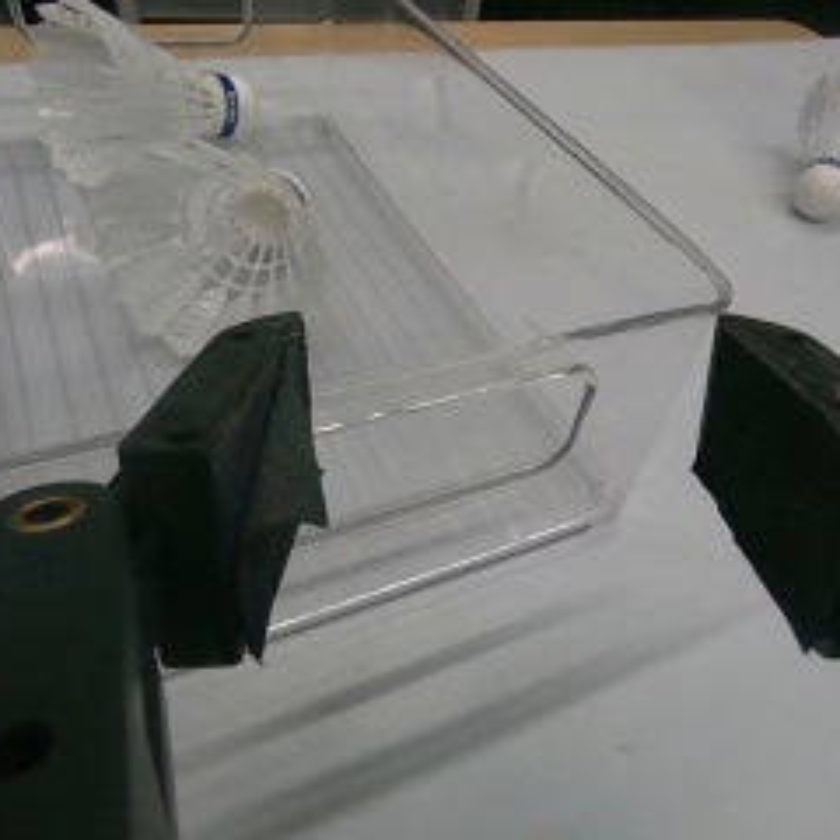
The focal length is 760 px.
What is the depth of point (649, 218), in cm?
18.4
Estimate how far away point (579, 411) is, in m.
0.164
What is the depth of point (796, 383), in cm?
8.8
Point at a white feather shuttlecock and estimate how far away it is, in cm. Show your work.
Location: (201, 218)
Edge pixels: (112, 281), (304, 188)
Apparent span = √((304 - 112)² + (281 - 188)²) = 213 px
Physical span ≈ 6.9 cm
Distance = focal length · physical span / apparent span = 760 · 6.9 / 213 = 24.6 cm
